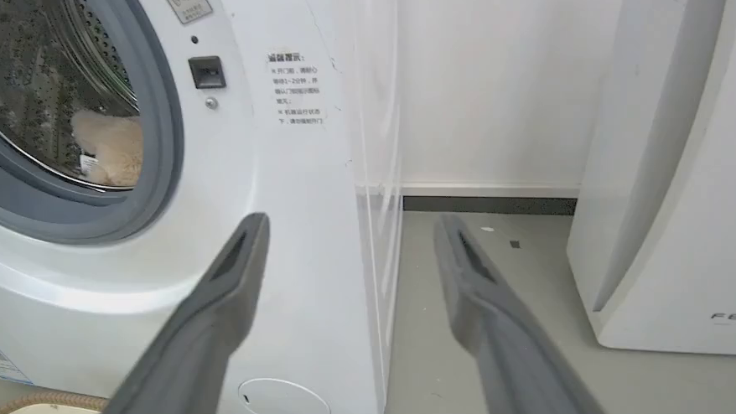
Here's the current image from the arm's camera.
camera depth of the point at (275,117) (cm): 27.2
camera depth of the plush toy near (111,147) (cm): 49.6
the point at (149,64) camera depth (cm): 28.0
